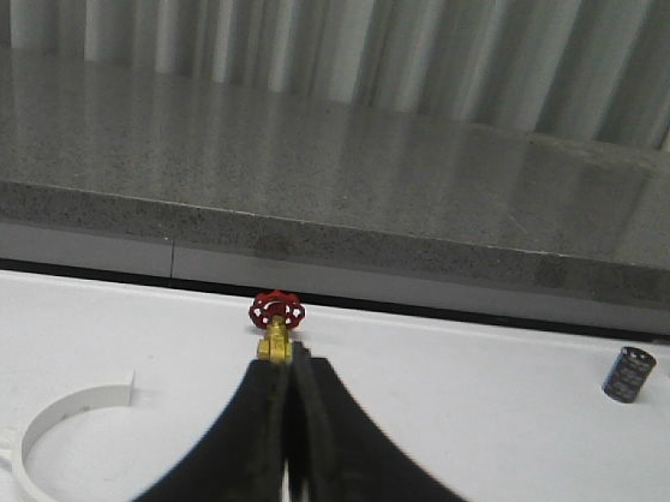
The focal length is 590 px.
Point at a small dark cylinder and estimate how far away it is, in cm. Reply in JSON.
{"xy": [634, 365], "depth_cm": 53.7}
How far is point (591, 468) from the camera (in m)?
0.466
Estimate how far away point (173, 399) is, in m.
0.462
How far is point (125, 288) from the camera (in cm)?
59.2
